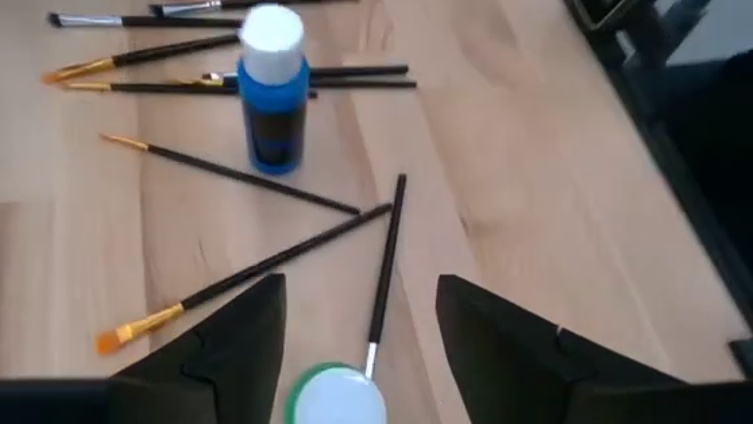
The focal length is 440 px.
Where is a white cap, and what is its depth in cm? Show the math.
Position in the image: (271, 33)
Edges: (271, 4), (271, 84)
Size in pixels = 84 - 4 = 80 px
Physical size ~ 3.2 cm
Distance from the camera = focal length * physical size / size in pixels = 440 * 3.2 / 80 = 17.6 cm
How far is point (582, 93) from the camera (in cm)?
30.8
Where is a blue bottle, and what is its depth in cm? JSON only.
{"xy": [271, 64], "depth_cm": 17.9}
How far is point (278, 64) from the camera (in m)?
0.180
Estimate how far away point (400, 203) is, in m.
0.258
